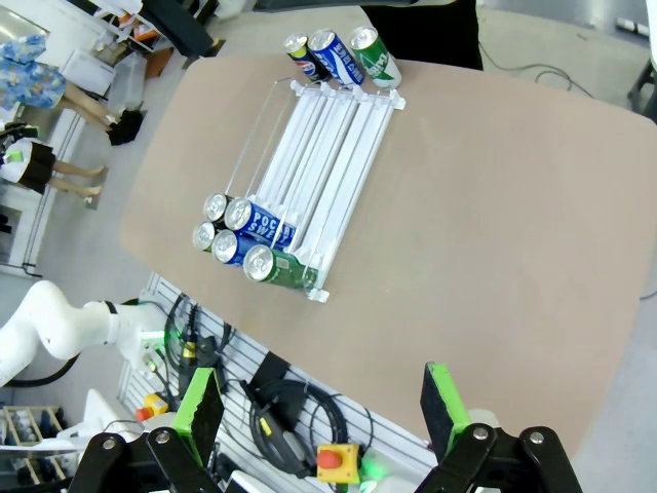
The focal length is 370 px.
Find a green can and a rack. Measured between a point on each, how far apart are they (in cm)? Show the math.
Green can: pixel (270, 266), depth ≈ 50.9 cm
Rack: pixel (313, 179), depth ≈ 66.9 cm
Gap in the image plane ≈ 16.2 cm
Depth gap = 66.9 - 50.9 = 16.0 cm
Straight-line distance = sqrt(gap in the image plane^2 + depth gap^2) = sqrt(16.2^2 + 16.0^2) = 22.8 cm
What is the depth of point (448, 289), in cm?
53.1
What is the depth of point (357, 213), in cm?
62.0
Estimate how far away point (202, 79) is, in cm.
91.9
